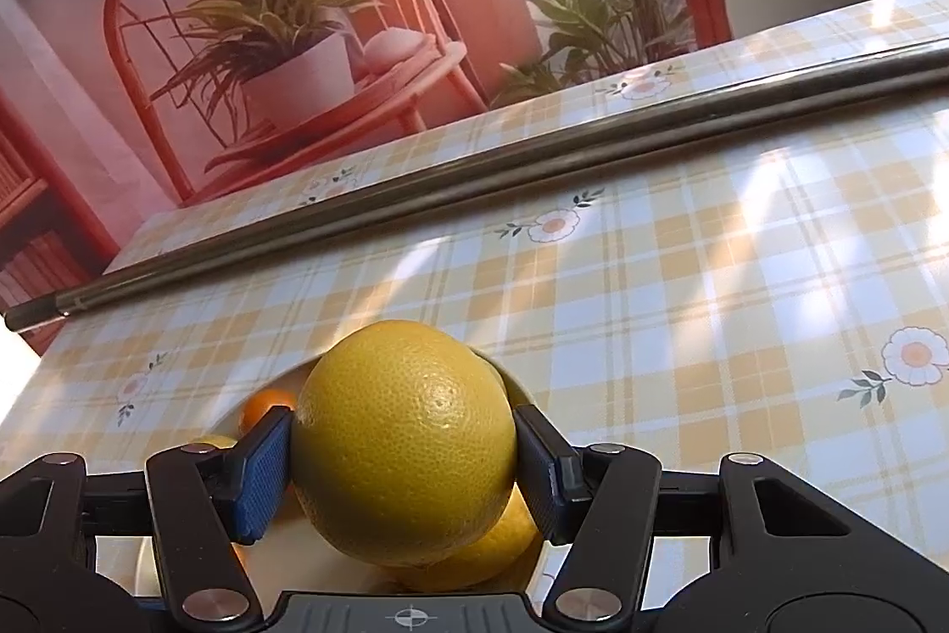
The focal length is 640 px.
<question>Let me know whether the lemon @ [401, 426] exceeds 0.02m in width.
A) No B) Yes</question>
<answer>B</answer>
